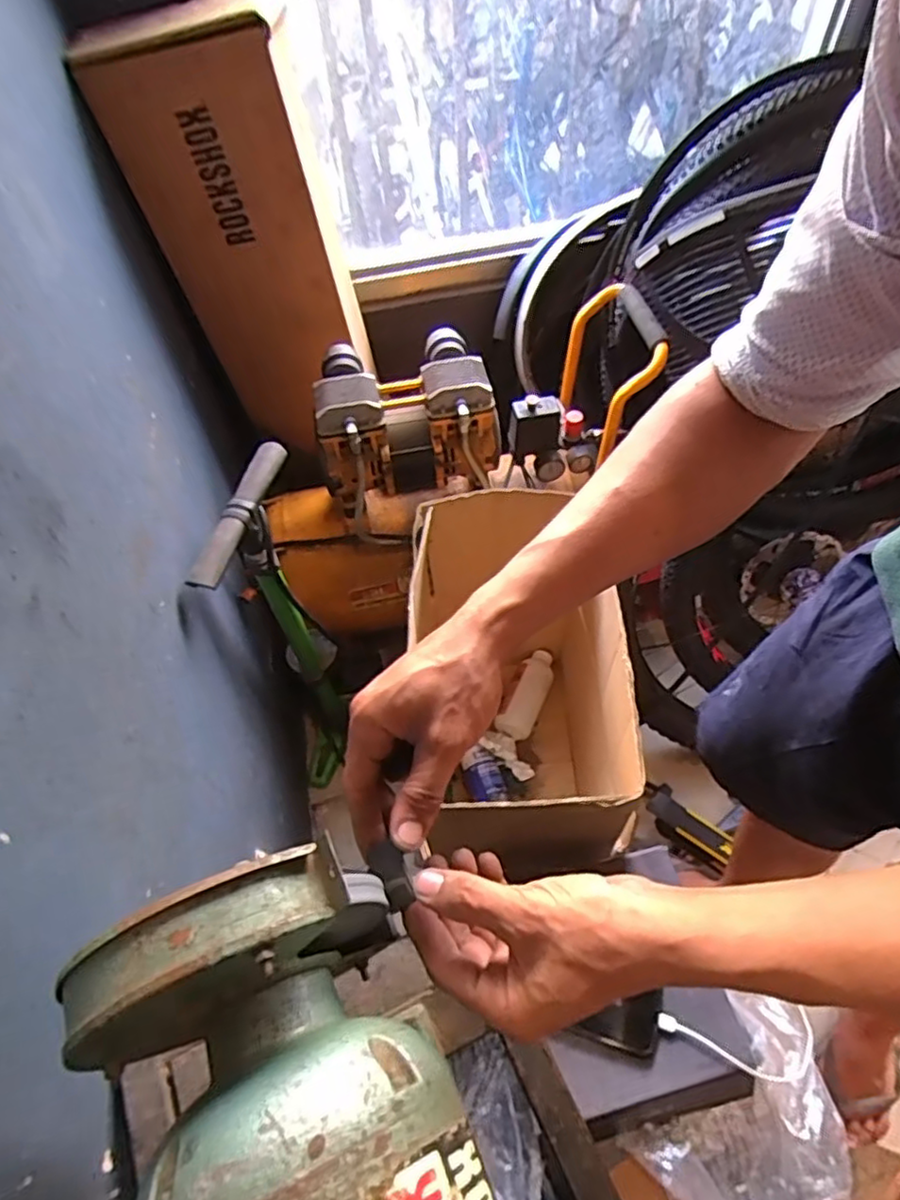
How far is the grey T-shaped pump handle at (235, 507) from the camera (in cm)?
78.5
